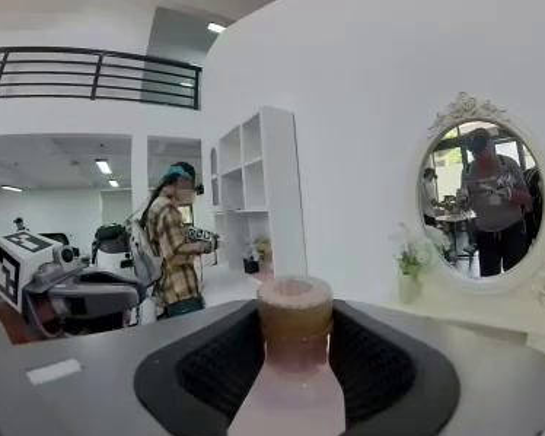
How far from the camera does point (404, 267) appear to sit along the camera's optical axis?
2.465 feet

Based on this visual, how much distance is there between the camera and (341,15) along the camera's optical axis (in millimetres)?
887

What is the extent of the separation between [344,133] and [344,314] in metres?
1.098

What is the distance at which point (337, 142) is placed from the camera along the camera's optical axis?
1069 millimetres

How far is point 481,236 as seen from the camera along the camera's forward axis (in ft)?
1.875

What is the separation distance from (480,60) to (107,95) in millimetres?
3852

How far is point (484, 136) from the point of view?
0.512 meters

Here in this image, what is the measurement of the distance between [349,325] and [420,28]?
44.11 inches

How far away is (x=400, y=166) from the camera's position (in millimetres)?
805

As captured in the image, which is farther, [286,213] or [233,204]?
[233,204]

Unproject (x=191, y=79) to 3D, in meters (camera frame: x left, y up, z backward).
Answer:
(1.320, 2.101, -2.972)

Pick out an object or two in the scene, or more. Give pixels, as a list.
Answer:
- small pink bottle [287,417]

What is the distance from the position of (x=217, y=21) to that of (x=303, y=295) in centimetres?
487.5

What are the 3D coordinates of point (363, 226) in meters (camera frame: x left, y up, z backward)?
(-0.435, -0.049, -1.006)

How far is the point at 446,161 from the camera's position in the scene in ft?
2.114

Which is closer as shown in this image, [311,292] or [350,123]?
[311,292]

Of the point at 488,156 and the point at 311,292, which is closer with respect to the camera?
the point at 311,292

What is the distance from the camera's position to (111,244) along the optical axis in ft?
6.453
